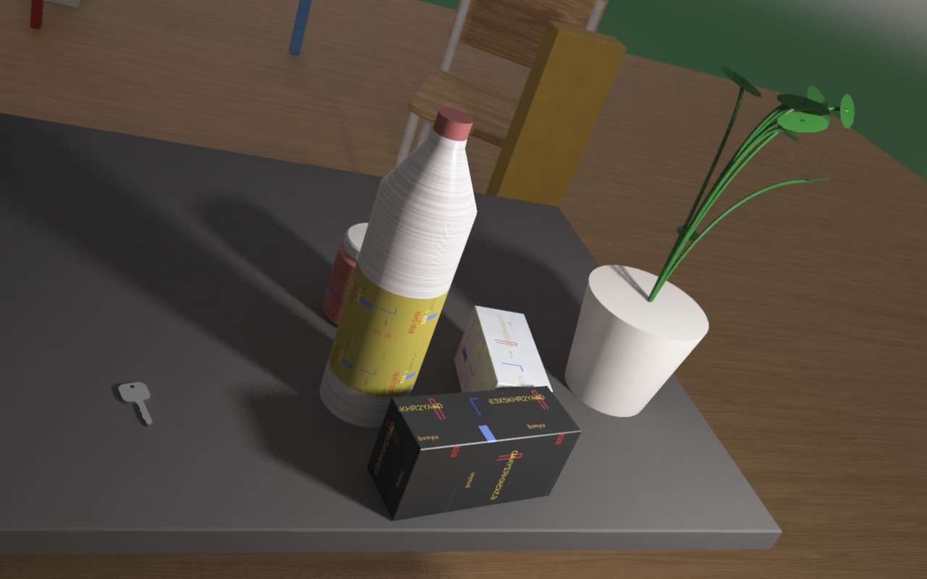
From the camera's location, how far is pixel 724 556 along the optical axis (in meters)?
1.938

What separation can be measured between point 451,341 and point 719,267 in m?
2.501

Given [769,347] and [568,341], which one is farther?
[769,347]

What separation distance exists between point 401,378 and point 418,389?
101 mm

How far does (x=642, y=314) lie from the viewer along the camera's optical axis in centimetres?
92.8

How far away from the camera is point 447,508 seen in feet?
2.529

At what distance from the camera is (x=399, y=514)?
0.743 m

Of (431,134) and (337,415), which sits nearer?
(431,134)

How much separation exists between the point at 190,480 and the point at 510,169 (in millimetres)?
1487

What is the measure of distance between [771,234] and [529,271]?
9.393ft

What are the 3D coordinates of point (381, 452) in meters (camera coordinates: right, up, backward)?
(-0.072, -0.144, -0.764)

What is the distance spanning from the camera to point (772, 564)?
196.6 centimetres

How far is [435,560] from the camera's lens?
1.670 m

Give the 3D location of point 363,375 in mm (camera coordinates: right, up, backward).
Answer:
(-93, -80, -803)

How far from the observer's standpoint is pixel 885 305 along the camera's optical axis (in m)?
3.500

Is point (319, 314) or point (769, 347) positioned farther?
point (769, 347)

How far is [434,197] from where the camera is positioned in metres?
0.717
